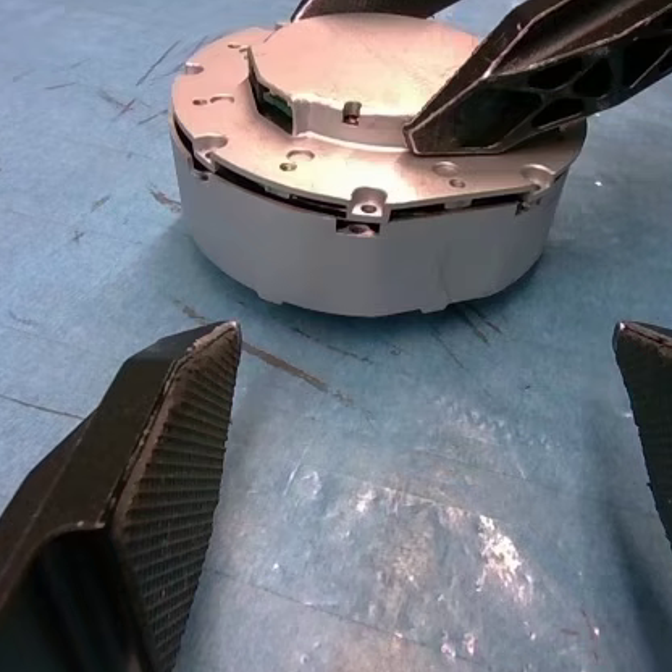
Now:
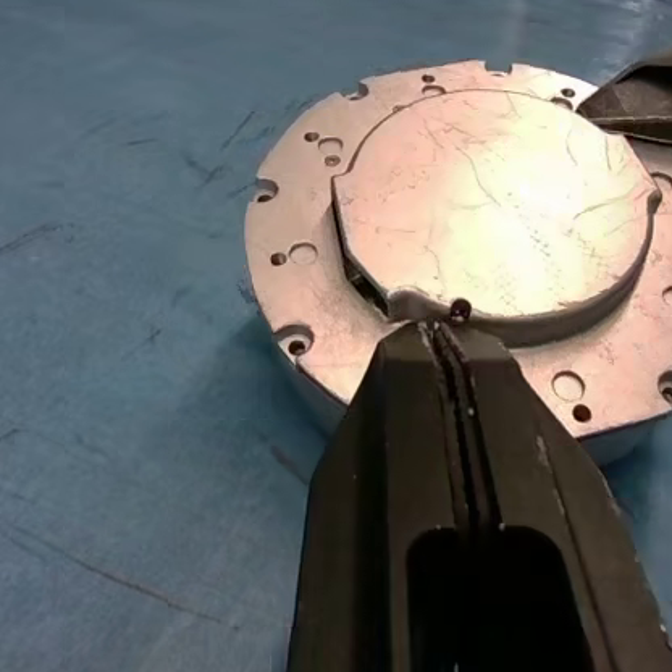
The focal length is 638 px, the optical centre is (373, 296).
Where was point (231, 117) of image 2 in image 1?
[145, 59]
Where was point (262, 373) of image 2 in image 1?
[173, 257]
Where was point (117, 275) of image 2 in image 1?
[41, 193]
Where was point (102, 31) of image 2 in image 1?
out of view
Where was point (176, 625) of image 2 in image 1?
hidden
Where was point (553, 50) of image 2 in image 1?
out of view
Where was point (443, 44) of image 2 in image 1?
out of view
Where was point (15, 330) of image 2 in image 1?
out of view
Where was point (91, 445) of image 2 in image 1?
[23, 319]
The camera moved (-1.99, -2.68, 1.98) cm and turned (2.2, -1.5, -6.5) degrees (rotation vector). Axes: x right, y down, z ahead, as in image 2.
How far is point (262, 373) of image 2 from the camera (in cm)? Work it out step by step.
Match in image 1: (173, 257)
Lens distortion: small
Corrected for the turn = (173, 257) rotated by (-2.2, 1.5, 6.5) degrees = (196, 260)
Shift in y = 260 − 373 = -113 px
Pixels from centre = 260 − 296 = -36 px
Depth = (focal length × move down − pixels from centre × move ahead) ÷ shift = (638 × (-2.68) − (-36) × 1.98) ÷ (-113) = (-1709.84 − (-71.28)) ÷ (-113) = -1638.56 ÷ (-113) = 14.5 cm
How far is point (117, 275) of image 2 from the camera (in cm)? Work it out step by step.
Match in image 1: (41, 193)
Lens distortion: small
Corrected for the turn = (41, 193) rotated by (-2.2, 1.5, 6.5) degrees = (76, 184)
Shift in y = 184 − 275 = -91 px
Pixels from centre = 184 − 296 = -112 px
Depth = (focal length × move down − pixels from centre × move ahead) ÷ shift = (638 × (-2.68) − (-112) × 1.98) ÷ (-91) = (-1709.84 − (-221.76)) ÷ (-91) = -1488.08 ÷ (-91) = 16.4 cm
